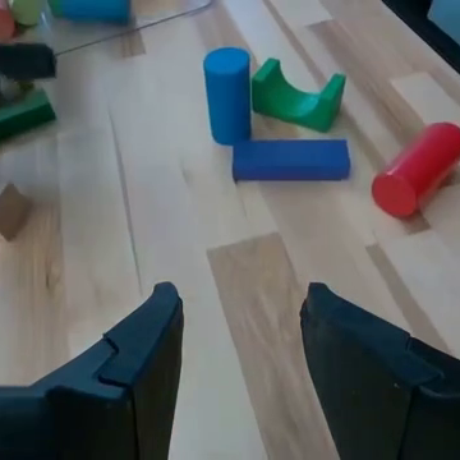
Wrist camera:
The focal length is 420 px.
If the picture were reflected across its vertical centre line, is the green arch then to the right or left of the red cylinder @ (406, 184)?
right

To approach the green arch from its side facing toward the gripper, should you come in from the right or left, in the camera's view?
left

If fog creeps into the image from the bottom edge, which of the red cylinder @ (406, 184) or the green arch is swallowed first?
the red cylinder

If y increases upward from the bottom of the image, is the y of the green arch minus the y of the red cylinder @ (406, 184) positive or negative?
positive

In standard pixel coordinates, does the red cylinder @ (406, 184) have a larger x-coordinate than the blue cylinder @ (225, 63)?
yes

